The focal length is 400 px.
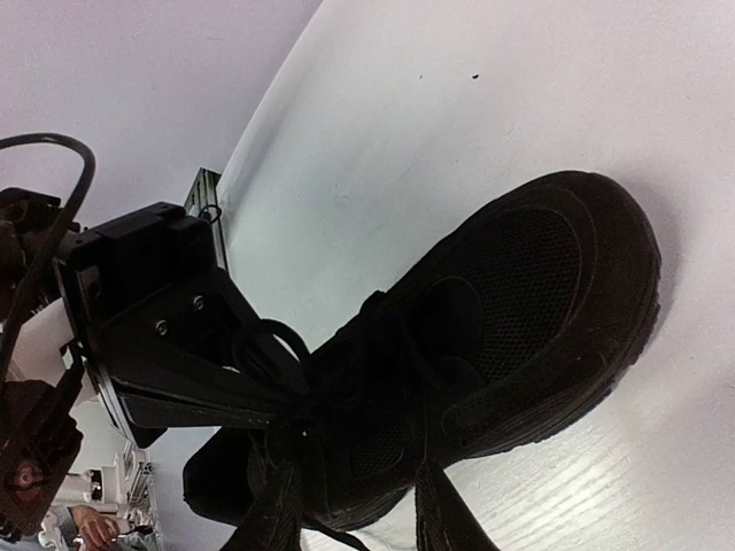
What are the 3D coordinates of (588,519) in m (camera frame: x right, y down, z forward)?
(0.103, 0.109, 0.134)

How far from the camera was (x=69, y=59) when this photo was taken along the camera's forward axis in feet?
1.389

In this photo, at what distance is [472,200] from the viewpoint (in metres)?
0.226

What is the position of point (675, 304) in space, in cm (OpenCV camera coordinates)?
(13.2, 1.2, 12.8)

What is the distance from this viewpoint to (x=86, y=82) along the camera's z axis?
461 millimetres

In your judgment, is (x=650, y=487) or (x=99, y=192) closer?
(x=650, y=487)

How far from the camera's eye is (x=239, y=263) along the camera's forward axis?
1.611 ft

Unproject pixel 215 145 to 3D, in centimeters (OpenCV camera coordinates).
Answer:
(-24.7, -22.5, 62.5)

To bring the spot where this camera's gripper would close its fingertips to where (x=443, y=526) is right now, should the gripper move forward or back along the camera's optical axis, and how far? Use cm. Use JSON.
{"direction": "back", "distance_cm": 3.0}

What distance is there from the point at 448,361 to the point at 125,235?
0.419ft

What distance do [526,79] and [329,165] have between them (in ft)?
0.673

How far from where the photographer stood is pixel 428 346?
139 mm

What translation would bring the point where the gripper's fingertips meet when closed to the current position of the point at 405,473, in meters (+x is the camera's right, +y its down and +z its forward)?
(0.016, 0.026, 0.048)

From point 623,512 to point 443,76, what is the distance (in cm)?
29.2

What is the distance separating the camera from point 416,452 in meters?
0.138

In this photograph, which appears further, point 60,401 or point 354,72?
point 354,72

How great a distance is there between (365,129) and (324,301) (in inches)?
6.00

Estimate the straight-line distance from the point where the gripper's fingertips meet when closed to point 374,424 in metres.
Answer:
0.048

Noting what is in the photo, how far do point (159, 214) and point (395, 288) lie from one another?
10.9 centimetres

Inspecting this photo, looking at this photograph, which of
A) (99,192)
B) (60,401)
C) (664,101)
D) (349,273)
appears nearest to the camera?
(60,401)

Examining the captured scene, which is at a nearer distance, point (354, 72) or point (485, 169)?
point (485, 169)

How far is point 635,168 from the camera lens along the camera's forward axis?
0.494 feet

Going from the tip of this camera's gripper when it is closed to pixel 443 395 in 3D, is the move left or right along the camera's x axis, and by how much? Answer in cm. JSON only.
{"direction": "right", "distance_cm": 2.7}

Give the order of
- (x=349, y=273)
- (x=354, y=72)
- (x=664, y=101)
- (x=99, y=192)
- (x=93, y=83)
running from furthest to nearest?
(x=99, y=192), (x=93, y=83), (x=354, y=72), (x=349, y=273), (x=664, y=101)

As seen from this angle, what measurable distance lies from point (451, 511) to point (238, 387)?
0.277ft

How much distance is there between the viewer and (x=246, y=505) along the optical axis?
19.3cm

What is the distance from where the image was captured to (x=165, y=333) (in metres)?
0.137
